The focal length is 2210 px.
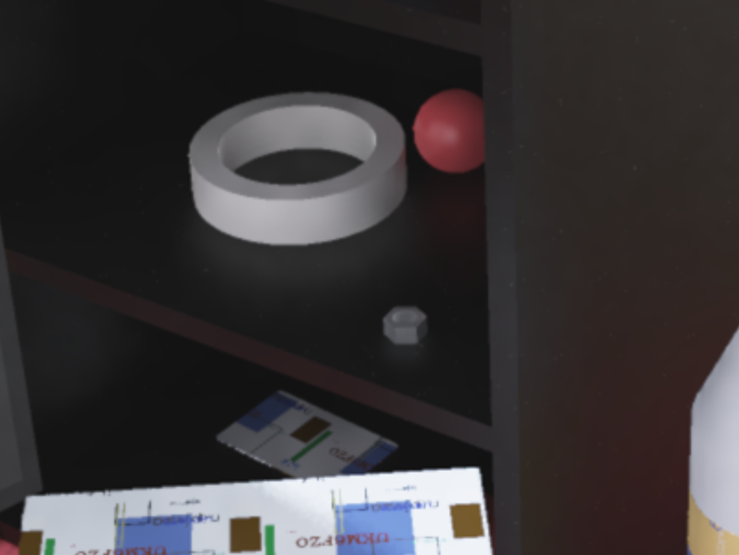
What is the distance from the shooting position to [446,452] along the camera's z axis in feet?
3.883

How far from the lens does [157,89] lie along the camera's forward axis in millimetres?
1159

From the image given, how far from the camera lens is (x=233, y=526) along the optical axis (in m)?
0.826

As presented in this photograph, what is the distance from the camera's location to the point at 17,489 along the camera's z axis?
96.3 cm

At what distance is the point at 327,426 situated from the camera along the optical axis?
1206 mm

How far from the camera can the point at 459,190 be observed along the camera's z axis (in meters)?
1.057

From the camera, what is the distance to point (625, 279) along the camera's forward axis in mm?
938

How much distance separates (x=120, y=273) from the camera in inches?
39.78

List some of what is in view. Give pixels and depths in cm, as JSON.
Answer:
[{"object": "nut", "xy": [406, 325], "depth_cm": 94.9}, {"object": "card", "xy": [306, 439], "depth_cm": 119.7}, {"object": "ball", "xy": [452, 131], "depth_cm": 104.5}]
